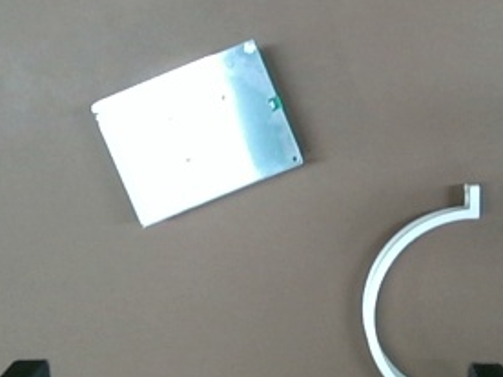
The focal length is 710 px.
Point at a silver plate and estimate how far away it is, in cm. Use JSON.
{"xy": [201, 132], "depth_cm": 52.1}
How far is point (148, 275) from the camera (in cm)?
56.7
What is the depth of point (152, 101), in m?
0.52
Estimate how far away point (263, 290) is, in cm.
56.7
